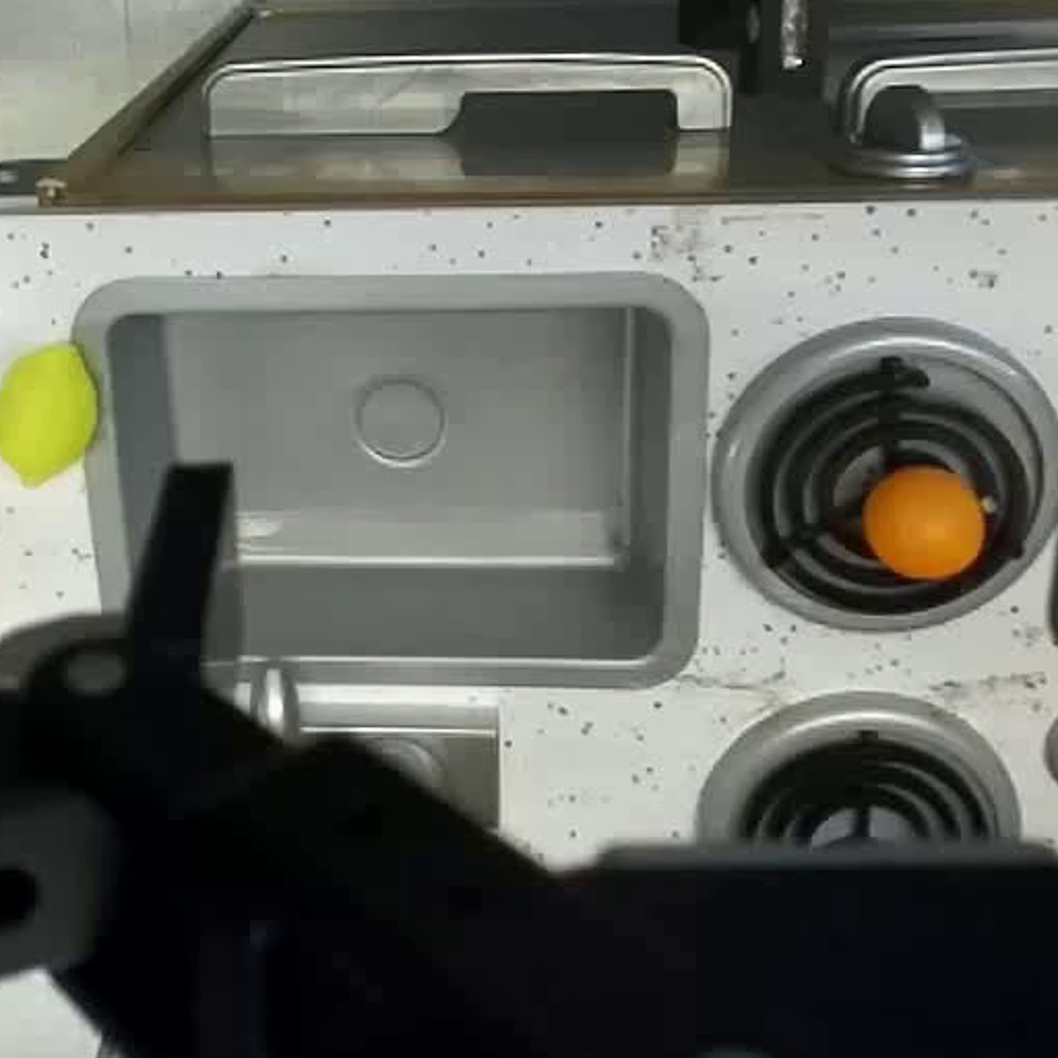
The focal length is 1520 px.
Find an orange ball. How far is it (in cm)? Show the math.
Location: (924, 523)
Edges: (862, 523), (988, 523)
Apparent size = 988 − 862 = 126 px
Actual size ≈ 4.7 cm
Distance = focal length × actual size / apparent size = 1520 × 4.7 / 126 = 56.7 cm
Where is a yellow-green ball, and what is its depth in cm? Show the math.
Location: (46, 414)
Edges: (22, 355), (65, 472)
Apparent size = √((65 − 22)² + (472 − 355)²) = 125 px
Actual size ≈ 4.8 cm
Distance = focal length × actual size / apparent size = 1520 × 4.8 / 125 = 58.4 cm
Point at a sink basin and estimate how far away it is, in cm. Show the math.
Location: (680, 484)
Edges: (87, 479), (705, 479)
Apparent size = 705 − 87 = 618 px
Actual size ≈ 25.2 cm
Distance = focal length × actual size / apparent size = 1520 × 25.2 / 618 = 62.0 cm
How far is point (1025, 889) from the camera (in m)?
0.091
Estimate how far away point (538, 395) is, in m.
0.672
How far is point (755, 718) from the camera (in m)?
0.643
